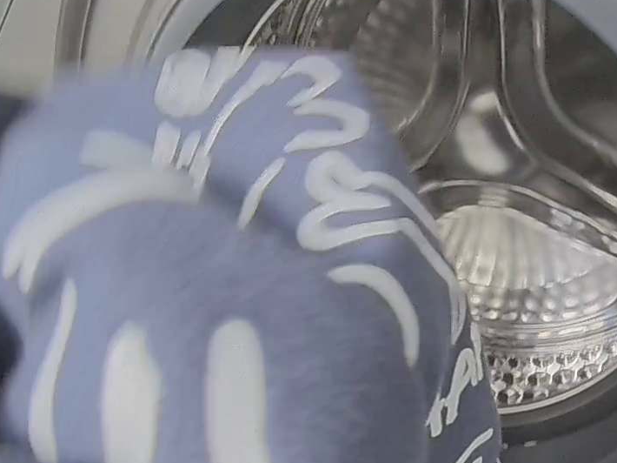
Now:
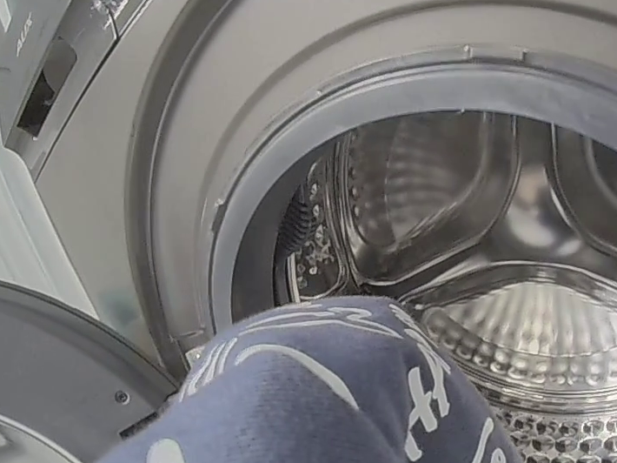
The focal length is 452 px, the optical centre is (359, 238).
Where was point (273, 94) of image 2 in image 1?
out of view
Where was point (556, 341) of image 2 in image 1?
[509, 274]
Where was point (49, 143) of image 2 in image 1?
out of view
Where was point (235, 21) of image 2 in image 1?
out of view
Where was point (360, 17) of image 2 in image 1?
out of view
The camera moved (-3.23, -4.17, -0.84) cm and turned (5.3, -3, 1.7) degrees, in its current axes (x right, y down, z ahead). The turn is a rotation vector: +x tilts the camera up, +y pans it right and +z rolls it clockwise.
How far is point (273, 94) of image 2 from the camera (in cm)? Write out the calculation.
Same point in image 1: out of view, so can't triangulate
Depth by eye ≈ 20.5 cm
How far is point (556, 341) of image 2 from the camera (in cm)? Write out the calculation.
Same point in image 1: (509, 274)
Lens distortion: too large to triangulate
Depth by eye ≈ 48.7 cm
